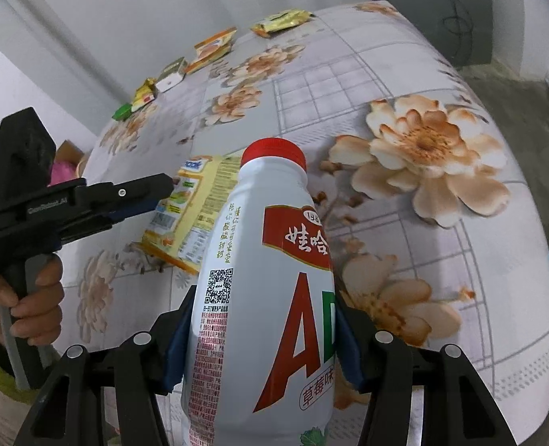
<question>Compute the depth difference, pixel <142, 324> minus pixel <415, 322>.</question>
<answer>6.9 centimetres.</answer>
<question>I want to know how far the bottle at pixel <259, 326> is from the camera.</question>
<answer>7.3 centimetres.</answer>
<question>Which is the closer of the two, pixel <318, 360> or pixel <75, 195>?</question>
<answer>Pixel <318, 360>.</answer>
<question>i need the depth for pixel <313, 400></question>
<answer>6.6 centimetres.</answer>
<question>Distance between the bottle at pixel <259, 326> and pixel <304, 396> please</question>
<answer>2.9 centimetres.</answer>
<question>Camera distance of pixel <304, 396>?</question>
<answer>6.5 centimetres.</answer>
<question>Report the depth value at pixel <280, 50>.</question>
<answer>28.3 centimetres.</answer>
